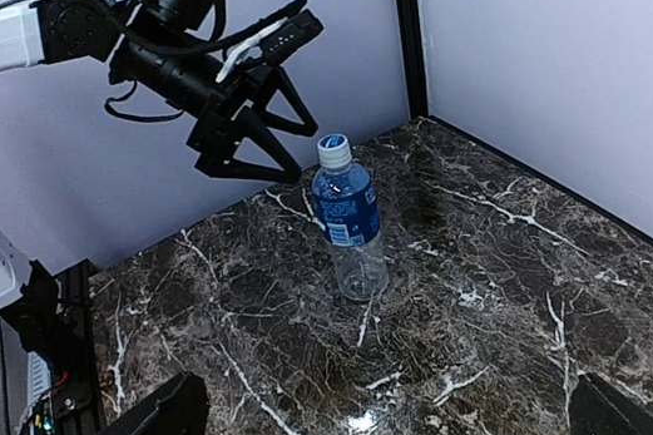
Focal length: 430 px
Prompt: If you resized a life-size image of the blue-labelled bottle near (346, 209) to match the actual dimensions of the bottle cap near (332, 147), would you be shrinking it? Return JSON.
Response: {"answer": "yes"}

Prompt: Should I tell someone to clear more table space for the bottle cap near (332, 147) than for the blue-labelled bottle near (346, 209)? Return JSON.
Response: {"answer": "no"}

